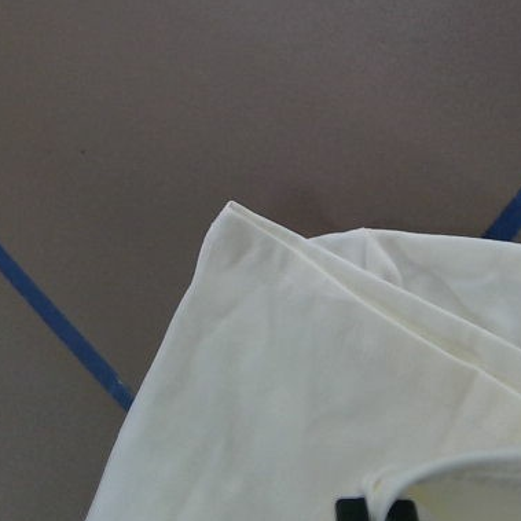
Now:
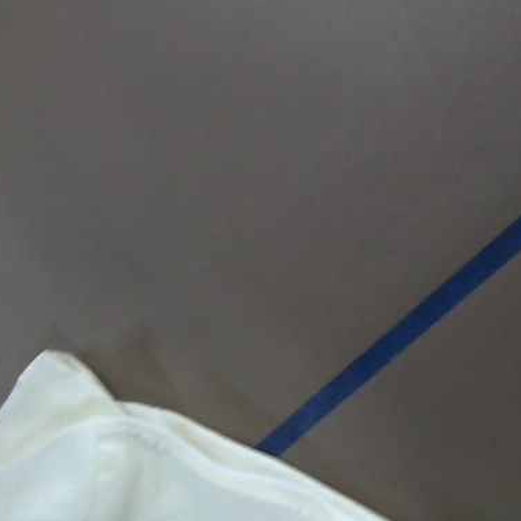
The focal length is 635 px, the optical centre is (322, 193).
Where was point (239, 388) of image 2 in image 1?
[450, 184]
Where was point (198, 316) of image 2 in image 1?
[388, 125]
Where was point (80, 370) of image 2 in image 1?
[263, 212]
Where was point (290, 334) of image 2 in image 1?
[498, 113]
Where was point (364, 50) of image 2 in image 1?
out of view
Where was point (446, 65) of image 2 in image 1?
out of view
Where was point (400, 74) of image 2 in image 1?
out of view
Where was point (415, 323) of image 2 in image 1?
out of view
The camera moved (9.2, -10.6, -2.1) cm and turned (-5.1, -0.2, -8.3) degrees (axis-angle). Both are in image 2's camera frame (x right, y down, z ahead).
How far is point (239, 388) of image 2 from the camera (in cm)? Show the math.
Same point in image 1: (450, 184)
Lens distortion: small
Without the rotation = (450, 184) rotated by (5.1, 0.2, 8.3) degrees = (457, 146)
Shift in y = 146 - 388 = -242 px
Pixels from centre = 146 - 193 = -47 px
Depth = (focal length · move down - pixels from centre · move ahead) / shift = (635 · (-10.6) - (-47) · (-2.1)) / (-242) = (-6731 - 98.7) / (-242) = -6829.7 / (-242) = 28.2 cm
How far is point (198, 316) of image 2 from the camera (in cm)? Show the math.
Same point in image 1: (388, 125)
Lens distortion: small
Without the rotation = (388, 125) rotated by (5.1, 0.2, 8.3) degrees = (404, 78)
Shift in y = 78 - 316 = -238 px
Pixels from centre = 78 - 193 = -115 px
Depth = (focal length · move down - pixels from centre · move ahead) / shift = (635 · (-10.6) - (-115) · (-2.1)) / (-238) = (-6731 - 241.5) / (-238) = -6972.5 / (-238) = 29.3 cm
